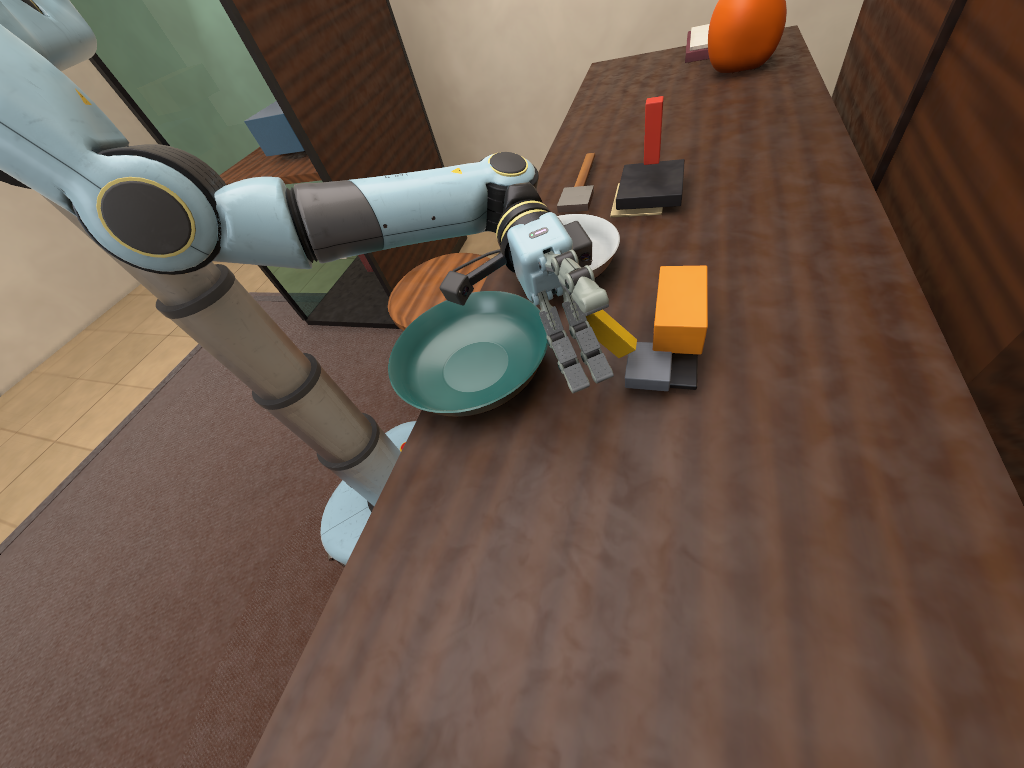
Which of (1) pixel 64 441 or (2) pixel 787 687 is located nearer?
(2) pixel 787 687

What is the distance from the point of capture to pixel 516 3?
2.087 meters

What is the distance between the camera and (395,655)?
0.365 meters

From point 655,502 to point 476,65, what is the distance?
9.204 feet

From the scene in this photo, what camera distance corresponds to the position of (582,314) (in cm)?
41.5

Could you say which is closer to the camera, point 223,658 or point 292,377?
point 292,377

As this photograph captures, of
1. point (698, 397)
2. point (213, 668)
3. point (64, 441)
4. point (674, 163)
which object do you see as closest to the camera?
point (698, 397)

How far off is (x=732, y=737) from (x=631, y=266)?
0.564 m

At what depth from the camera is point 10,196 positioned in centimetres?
268.9

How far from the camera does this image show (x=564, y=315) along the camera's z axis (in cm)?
60.1

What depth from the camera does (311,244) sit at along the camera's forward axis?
0.376 metres

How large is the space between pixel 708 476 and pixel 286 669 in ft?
4.778

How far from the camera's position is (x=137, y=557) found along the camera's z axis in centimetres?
162.3

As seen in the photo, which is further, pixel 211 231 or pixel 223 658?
pixel 223 658

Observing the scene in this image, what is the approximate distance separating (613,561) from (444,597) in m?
0.165

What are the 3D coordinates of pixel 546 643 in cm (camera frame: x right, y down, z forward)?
(3.0, 22.3, 34.6)

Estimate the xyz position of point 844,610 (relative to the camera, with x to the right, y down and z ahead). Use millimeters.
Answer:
(262, 178, 316)

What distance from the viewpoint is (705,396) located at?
1.519 feet

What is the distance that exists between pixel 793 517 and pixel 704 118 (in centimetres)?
92.5

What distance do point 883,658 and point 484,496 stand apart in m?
0.347

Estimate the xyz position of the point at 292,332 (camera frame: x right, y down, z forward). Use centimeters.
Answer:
(-131.1, -30.8, 239.8)

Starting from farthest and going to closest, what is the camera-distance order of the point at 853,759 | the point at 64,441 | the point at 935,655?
the point at 64,441 > the point at 935,655 > the point at 853,759

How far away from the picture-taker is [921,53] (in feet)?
2.382
